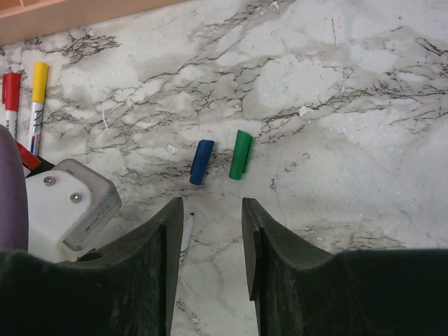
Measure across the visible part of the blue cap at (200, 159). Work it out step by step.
Actual size ≈ 4.1 cm
Edge pixels: (193, 184), (207, 140)
Apparent size = √((207 − 193)² + (184 − 140)²) = 46 px
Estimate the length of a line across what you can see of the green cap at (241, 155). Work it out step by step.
Actual size ≈ 3.9 cm
Edge pixels: (237, 179), (246, 133)
Apparent size = √((246 − 237)² + (179 − 133)²) = 47 px
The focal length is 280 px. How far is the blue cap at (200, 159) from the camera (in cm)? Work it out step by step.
Depth = focal length × actual size ÷ apparent size = 280 × 4.1 ÷ 46 = 25.0 cm
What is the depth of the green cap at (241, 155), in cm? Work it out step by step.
Depth = focal length × actual size ÷ apparent size = 280 × 3.9 ÷ 47 = 23.2 cm
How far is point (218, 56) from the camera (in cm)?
24.1
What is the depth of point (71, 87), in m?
0.286
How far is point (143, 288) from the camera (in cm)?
7.2
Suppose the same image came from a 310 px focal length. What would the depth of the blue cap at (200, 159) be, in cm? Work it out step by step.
Depth = focal length × actual size ÷ apparent size = 310 × 4.1 ÷ 46 = 27.6 cm
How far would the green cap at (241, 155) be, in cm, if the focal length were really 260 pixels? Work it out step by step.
Depth = focal length × actual size ÷ apparent size = 260 × 3.9 ÷ 47 = 21.6 cm
